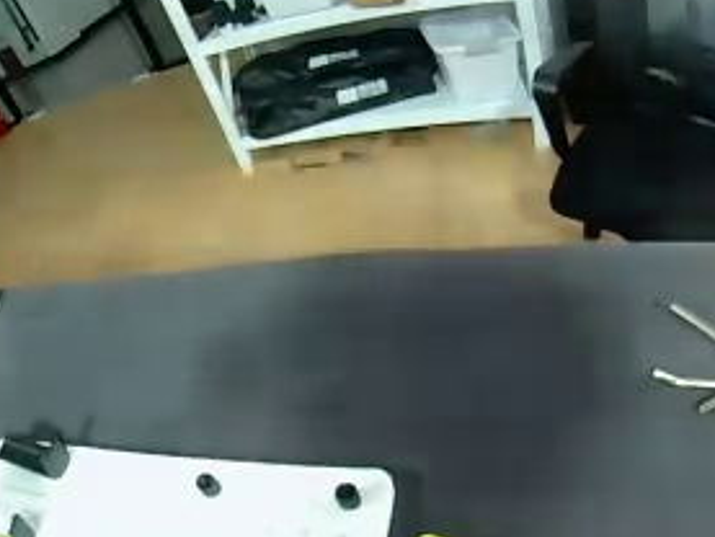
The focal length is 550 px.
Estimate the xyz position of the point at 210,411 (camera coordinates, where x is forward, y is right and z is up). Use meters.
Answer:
(0.333, -0.093, -0.092)

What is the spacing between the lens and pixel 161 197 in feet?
7.09

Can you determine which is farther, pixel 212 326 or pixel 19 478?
pixel 212 326

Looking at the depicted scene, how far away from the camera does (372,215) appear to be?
1743mm

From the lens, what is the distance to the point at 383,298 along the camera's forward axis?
377mm

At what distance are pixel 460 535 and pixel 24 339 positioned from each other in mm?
422

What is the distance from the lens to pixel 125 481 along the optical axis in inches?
11.47

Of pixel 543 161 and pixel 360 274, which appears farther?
pixel 543 161

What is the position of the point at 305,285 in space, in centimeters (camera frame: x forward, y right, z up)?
(40.5, -3.8, -1.2)

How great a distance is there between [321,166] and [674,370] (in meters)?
1.82

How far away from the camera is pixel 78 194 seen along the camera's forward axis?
2435 millimetres

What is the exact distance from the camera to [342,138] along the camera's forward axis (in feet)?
7.05

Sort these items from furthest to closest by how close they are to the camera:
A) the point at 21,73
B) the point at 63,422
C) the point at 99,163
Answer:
1. the point at 21,73
2. the point at 99,163
3. the point at 63,422

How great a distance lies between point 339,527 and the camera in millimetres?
249

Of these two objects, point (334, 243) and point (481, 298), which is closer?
point (481, 298)

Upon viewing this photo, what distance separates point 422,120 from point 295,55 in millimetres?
534

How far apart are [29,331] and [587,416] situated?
473 millimetres

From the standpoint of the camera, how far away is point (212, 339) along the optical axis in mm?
384

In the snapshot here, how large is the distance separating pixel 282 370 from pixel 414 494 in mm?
125

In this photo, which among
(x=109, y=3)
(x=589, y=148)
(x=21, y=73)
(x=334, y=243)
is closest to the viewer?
(x=589, y=148)

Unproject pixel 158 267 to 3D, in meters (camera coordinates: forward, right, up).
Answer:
(1.803, -0.680, 0.014)

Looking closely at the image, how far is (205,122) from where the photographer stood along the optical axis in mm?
2637

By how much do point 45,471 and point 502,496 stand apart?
10.98 inches
